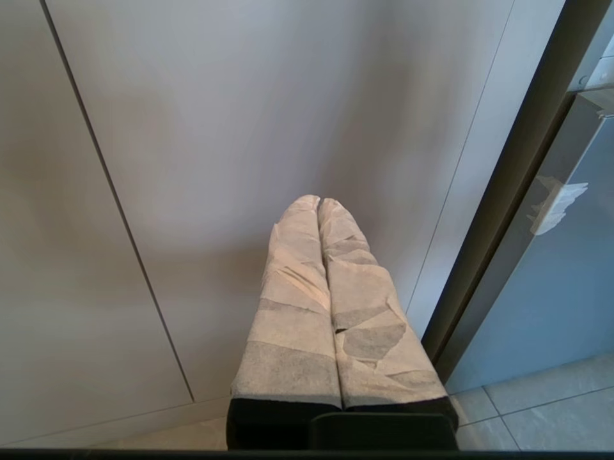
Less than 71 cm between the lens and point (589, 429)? No
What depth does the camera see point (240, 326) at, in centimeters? ~71.6 cm
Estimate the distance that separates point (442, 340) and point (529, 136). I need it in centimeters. ~51.7 cm
